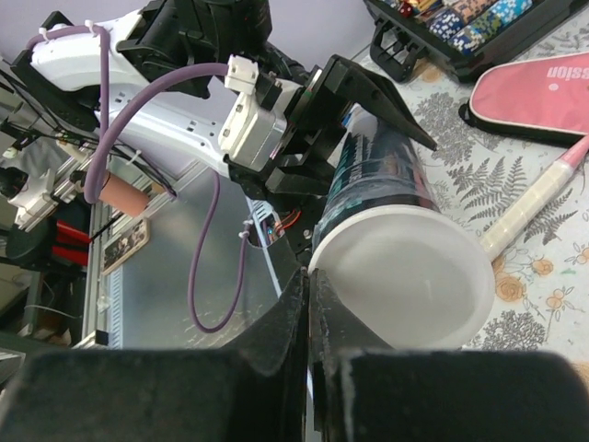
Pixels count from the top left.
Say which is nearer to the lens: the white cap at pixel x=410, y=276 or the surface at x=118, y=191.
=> white cap at pixel x=410, y=276
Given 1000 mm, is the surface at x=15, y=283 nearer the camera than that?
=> no
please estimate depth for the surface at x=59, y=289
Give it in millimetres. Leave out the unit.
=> 2506
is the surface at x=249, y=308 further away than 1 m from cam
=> no
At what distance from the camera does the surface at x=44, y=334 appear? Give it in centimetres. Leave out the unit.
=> 222.4
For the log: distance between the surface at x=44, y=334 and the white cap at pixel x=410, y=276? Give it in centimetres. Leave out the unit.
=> 259.2
